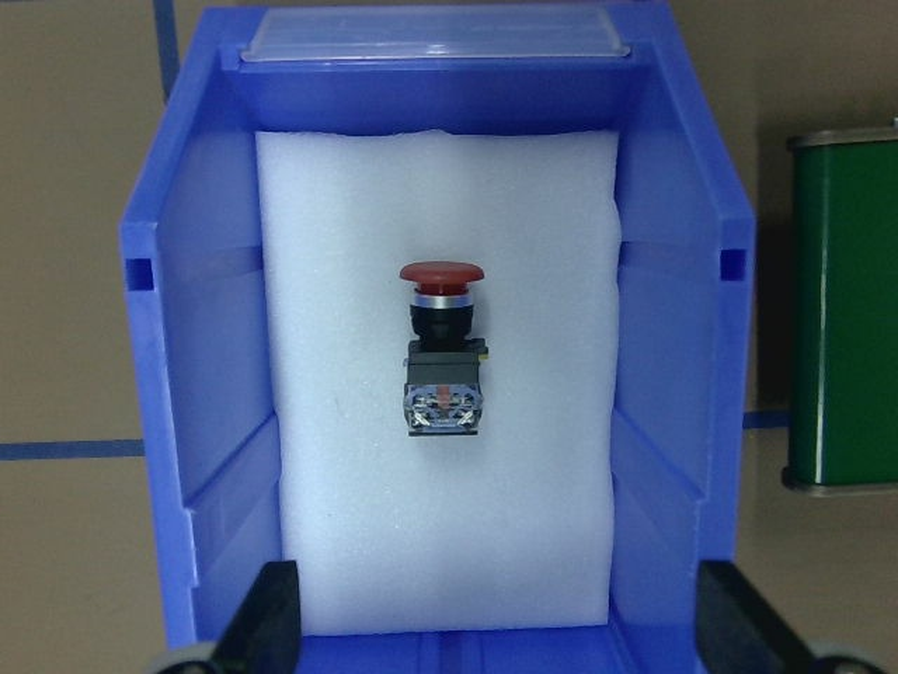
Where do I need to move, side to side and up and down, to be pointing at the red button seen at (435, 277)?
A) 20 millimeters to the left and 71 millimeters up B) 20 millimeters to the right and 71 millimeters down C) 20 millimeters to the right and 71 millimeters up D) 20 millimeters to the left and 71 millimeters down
A
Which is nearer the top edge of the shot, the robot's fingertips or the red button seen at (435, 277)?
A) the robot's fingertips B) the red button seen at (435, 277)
B
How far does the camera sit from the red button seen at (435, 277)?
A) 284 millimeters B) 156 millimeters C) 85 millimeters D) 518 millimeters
A
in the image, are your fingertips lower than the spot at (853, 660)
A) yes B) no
B
